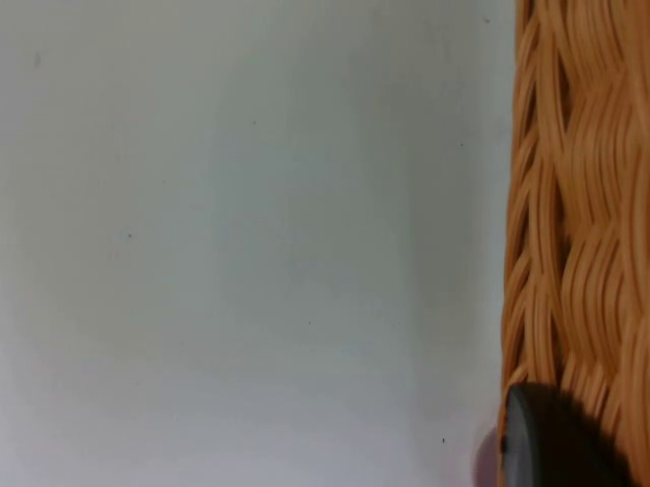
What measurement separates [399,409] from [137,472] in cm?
12.6

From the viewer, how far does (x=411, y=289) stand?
313 millimetres

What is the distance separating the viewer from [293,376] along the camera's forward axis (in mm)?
286

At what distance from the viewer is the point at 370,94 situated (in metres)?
0.30

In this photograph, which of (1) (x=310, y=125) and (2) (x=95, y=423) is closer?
(2) (x=95, y=423)

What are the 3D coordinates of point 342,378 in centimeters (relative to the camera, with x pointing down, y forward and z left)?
(5.9, 29.7, -0.7)

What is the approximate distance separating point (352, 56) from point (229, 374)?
0.524 feet

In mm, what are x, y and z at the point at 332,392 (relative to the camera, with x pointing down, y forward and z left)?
(65, 295, -2)

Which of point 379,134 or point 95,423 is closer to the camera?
point 95,423

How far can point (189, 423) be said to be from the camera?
0.27m

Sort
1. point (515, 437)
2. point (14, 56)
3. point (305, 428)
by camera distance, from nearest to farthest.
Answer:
1. point (515, 437)
2. point (14, 56)
3. point (305, 428)

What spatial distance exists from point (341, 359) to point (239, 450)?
62 millimetres

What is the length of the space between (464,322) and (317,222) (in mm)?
98

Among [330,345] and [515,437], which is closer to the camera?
[515,437]

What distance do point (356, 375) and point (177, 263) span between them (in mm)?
102

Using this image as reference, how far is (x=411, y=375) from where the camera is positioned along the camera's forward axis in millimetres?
314

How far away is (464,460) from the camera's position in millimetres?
327

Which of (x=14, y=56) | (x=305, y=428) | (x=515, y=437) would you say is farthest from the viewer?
(x=305, y=428)

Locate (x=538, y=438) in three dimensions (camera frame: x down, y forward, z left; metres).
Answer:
(0.035, 0.118, -0.039)

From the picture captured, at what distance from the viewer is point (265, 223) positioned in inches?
11.05

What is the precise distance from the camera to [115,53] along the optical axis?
254 millimetres

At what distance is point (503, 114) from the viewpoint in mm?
335

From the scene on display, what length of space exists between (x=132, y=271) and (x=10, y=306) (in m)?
0.05
